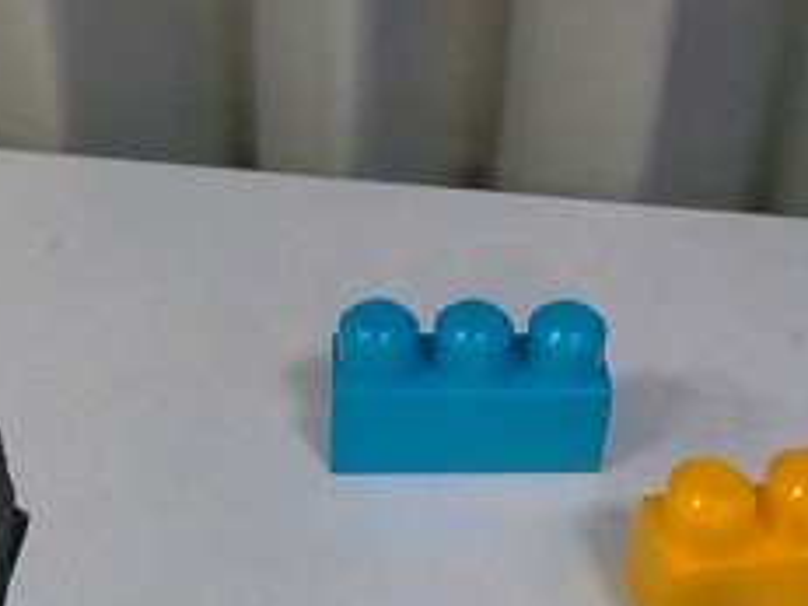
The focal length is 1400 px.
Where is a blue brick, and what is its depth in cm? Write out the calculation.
Location: (473, 394)
Edges: (334, 385), (610, 385)
Span in the image = 610 - 334 = 276 px
Actual span ~ 9.5 cm
Depth = focal length * actual span / span in the image = 1400 * 9.5 / 276 = 48.2 cm
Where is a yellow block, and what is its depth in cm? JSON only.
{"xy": [732, 558], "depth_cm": 42.1}
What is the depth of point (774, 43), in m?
0.708
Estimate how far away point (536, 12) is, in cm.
66.8
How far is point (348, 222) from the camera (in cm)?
64.2
